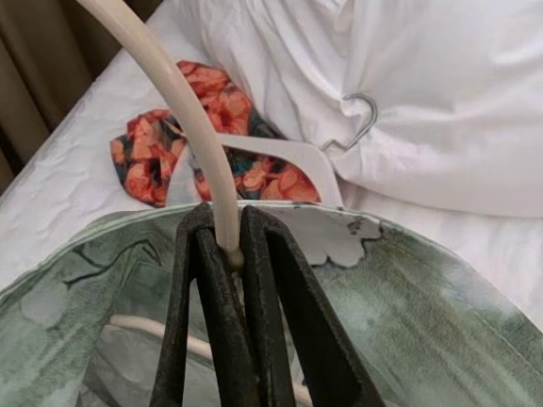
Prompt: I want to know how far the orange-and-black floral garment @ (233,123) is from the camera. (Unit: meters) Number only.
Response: 1.009

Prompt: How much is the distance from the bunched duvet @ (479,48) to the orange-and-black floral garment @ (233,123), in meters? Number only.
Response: 0.389

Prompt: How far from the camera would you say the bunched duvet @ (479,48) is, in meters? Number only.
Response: 0.782

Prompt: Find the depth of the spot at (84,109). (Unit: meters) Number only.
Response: 1.157

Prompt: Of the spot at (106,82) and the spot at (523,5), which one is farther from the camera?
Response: spot at (106,82)

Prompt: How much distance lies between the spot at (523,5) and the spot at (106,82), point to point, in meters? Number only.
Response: 0.755

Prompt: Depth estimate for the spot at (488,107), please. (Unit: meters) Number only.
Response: 0.797

